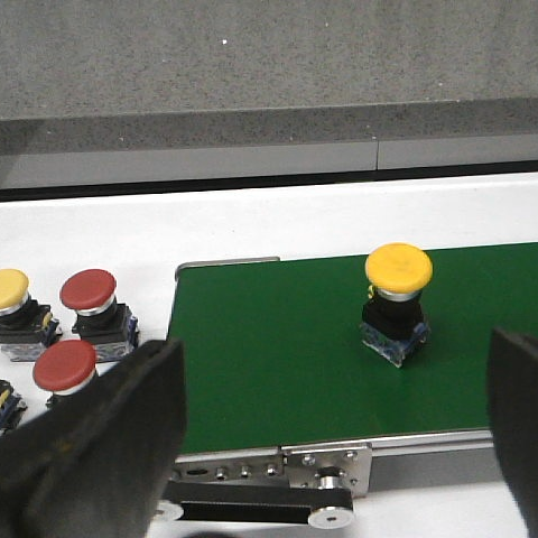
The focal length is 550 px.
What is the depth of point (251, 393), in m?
0.34
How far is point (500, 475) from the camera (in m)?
0.36
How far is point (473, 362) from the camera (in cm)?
35.0
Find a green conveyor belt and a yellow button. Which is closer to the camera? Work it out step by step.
Green conveyor belt: at (281, 372), depth: about 34.8 cm
Yellow button: at (398, 268), depth: about 31.1 cm
Depths: 31.1 < 34.8
Closer to the camera: yellow button
